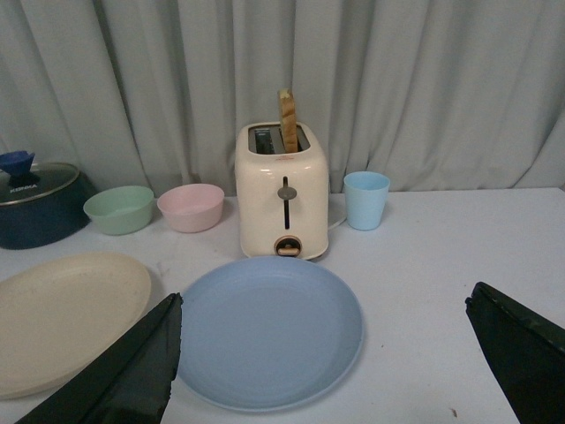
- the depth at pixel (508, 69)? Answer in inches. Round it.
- 23in
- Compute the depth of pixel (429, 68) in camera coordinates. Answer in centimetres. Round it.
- 58cm
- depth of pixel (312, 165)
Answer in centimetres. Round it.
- 47cm
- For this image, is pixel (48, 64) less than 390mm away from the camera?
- Nope
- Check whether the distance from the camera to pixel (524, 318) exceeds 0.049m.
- Yep
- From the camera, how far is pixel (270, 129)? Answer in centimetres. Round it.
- 59cm
